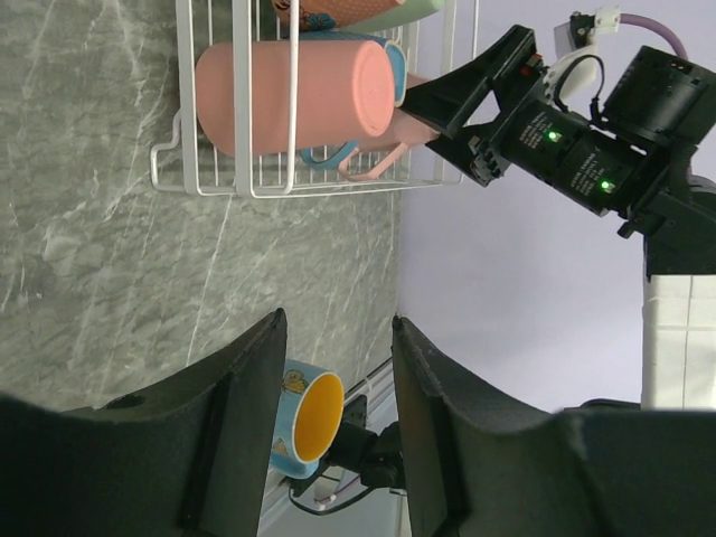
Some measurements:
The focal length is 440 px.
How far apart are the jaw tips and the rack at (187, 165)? roughly 22.5cm
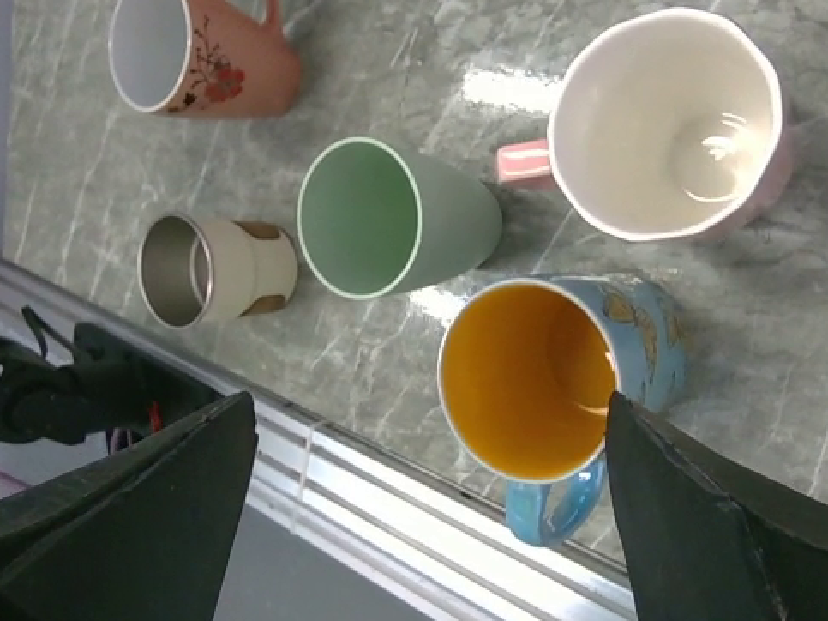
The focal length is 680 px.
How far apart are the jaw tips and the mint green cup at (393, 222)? roughly 24.9cm
